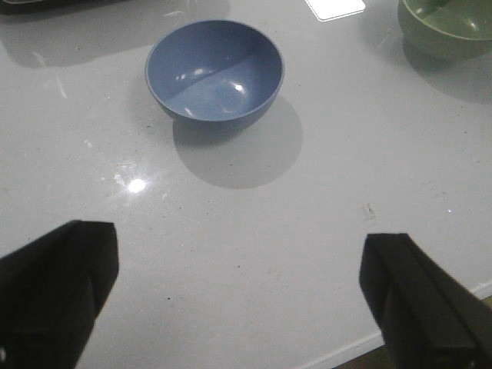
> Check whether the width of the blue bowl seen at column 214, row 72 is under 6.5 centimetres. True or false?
False
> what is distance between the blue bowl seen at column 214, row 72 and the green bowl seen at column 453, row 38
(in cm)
25.7 centimetres
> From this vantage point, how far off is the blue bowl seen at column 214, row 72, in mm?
429 millimetres
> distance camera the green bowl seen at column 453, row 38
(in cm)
39.7 centimetres
